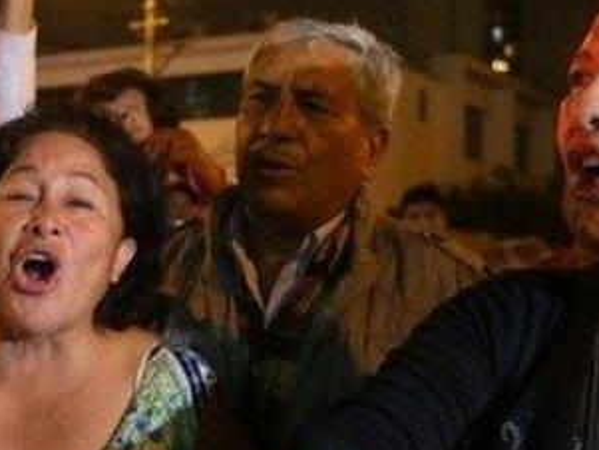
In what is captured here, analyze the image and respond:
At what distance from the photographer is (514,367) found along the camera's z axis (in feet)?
8.32

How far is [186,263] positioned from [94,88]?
83.1 inches

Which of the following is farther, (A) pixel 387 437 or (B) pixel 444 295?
(B) pixel 444 295

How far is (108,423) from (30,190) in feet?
1.92

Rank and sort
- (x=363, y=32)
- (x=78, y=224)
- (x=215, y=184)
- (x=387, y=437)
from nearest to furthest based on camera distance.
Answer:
(x=387, y=437) < (x=78, y=224) < (x=363, y=32) < (x=215, y=184)

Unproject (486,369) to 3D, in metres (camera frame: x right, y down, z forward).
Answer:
(0.33, 0.26, 2.51)

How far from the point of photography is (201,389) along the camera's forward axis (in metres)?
2.93

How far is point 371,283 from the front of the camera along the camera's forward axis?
3.96m

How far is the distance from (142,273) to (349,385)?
0.74m

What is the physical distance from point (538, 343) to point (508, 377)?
9 centimetres

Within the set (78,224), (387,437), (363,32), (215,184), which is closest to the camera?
(387,437)

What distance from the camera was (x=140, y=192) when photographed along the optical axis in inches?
126

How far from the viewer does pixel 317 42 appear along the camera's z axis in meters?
4.44

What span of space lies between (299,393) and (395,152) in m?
42.5

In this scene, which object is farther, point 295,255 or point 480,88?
point 480,88

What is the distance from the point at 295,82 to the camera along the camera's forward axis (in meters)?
4.35

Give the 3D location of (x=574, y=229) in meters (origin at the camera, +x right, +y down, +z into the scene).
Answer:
(0.65, 0.01, 3.34)

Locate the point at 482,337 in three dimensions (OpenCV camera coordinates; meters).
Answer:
(0.33, 0.21, 2.54)

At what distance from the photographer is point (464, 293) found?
2.67m

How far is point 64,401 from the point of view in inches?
112

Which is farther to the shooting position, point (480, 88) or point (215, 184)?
point (480, 88)

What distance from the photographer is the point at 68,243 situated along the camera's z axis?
293 centimetres

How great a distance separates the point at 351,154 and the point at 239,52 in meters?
41.2
